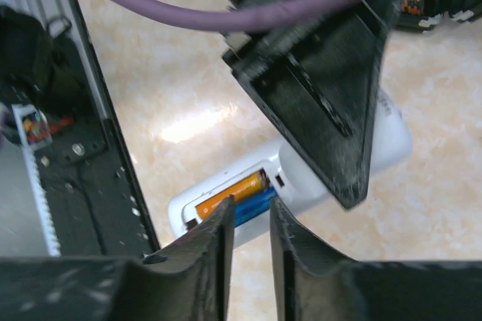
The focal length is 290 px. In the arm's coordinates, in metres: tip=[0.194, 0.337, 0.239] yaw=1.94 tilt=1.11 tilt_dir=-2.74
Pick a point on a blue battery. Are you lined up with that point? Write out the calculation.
Blue battery: pixel (254, 205)
Spot straight below the gripper: (253, 203)
Error right in the image ≈ 0.001 m
Error up in the image ≈ 0.000 m
Image right, in the arm's axes = (cos(yaw), sin(yaw)) = (cos(1.94), sin(1.94)) = (-0.361, 0.933)
Image up, in the arm's axes = (-sin(yaw), cos(yaw)) = (-0.933, -0.361)
Move = error right · image right + error up · image up = 0.001 · (-0.361, 0.933) + 0.000 · (-0.933, -0.361) = (0.000, 0.001) m
Target = tip + move = (0.194, 0.337) + (0.000, 0.001) = (0.194, 0.338) m
Distance to move = √(0.000² + 0.001²) = 0.001 m
Lined up (within 0.02 m)? 0.001 < 0.02, so yes
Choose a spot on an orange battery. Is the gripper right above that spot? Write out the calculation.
Orange battery: pixel (250, 185)
Spot straight below the gripper: (253, 203)
Error right in the image ≈ -0.002 m
Error up in the image ≈ 0.009 m
Image right, in the arm's axes = (cos(yaw), sin(yaw)) = (cos(1.94), sin(1.94)) = (-0.361, 0.933)
Image up, in the arm's axes = (-sin(yaw), cos(yaw)) = (-0.933, -0.361)
Move = error right · image right + error up · image up = -0.002 · (-0.361, 0.933) + 0.009 · (-0.933, -0.361) = (-0.008, -0.005) m
Target = tip + move = (0.194, 0.337) + (-0.008, -0.005) = (0.186, 0.332) m
Distance to move = √((-0.008)² + (-0.005)²) = 0.009 m
Lined up (within 0.02 m)? 0.009 < 0.02, so yes
